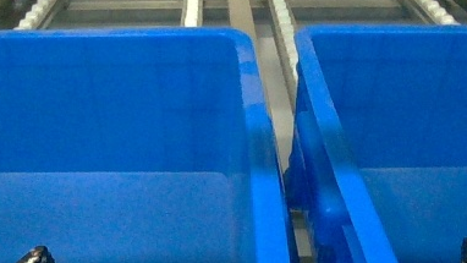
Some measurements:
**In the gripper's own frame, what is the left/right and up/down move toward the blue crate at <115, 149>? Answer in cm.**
10.7 centimetres to the left, then 17.8 centimetres down

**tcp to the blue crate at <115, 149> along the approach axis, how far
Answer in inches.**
13.6 inches

